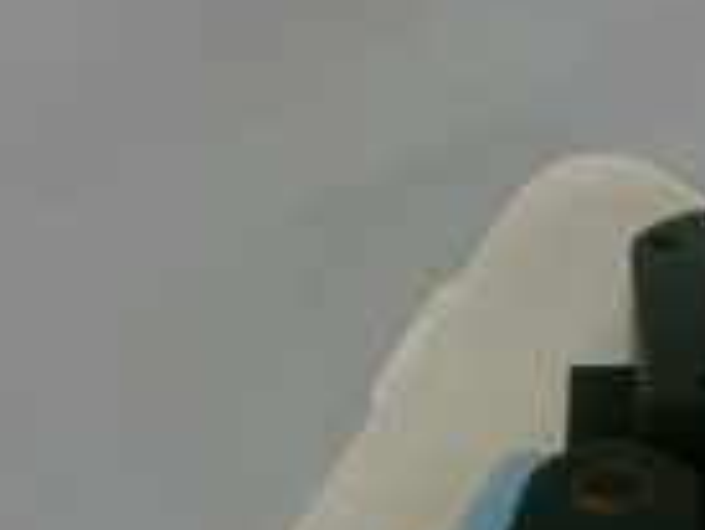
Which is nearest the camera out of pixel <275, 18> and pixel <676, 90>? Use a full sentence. In the depth comparison of pixel <275, 18> and pixel <676, 90>, the closer one is pixel <676, 90>.
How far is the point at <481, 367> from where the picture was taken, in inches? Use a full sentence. As far as I can tell, the point at <481, 367> is 4.6 in from the camera.
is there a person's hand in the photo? no, there isn't
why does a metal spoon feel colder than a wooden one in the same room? metal conducts heat away from your hand faster than wood does.
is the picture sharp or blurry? it's pretty blurry, with soft edges and little fine detail.
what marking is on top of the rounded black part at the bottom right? a brownish ring
